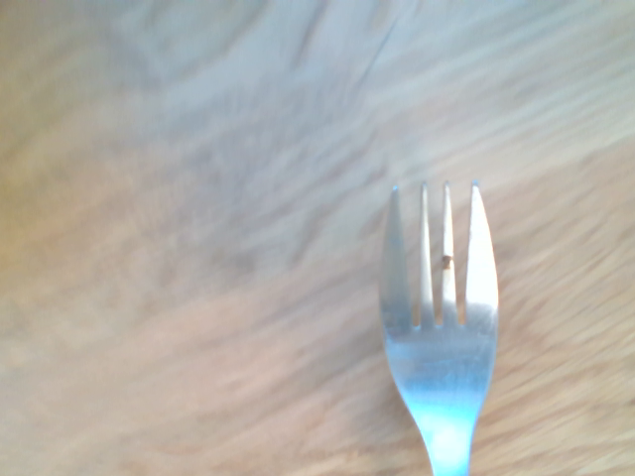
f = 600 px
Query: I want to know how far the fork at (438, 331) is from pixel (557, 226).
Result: about 0.040 metres
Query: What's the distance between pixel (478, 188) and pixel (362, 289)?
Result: about 0.038 metres
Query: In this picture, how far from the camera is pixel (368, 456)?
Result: about 0.148 metres
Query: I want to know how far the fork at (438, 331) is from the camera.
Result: about 0.143 metres
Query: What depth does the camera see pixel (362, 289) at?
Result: about 0.148 metres
